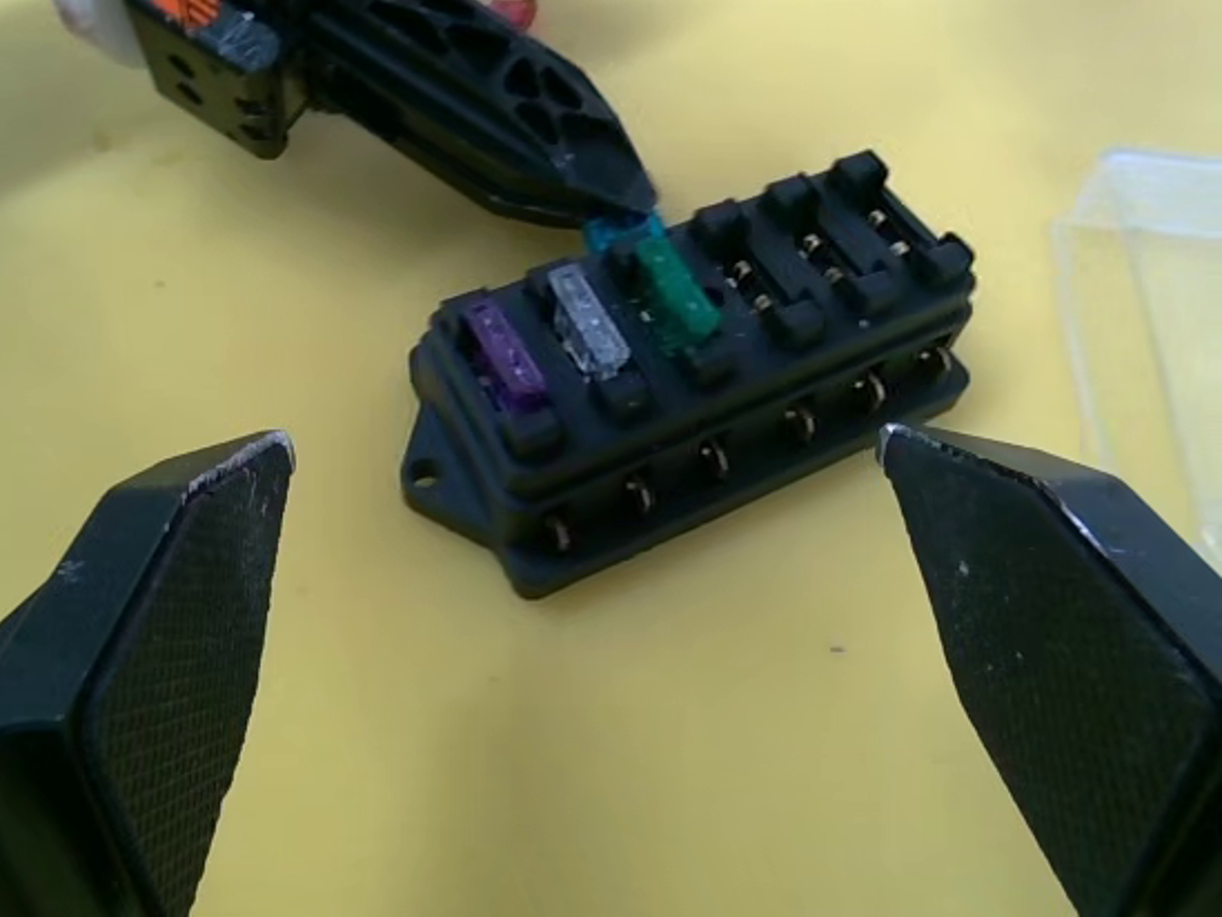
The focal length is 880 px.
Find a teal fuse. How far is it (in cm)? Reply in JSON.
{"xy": [684, 317], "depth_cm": 14.3}
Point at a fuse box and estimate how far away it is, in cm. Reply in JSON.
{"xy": [631, 392], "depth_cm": 13.7}
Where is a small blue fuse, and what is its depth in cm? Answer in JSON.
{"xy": [595, 348], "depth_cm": 14.1}
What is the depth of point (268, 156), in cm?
18.7
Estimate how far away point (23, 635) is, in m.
0.061
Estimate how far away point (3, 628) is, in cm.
6.2
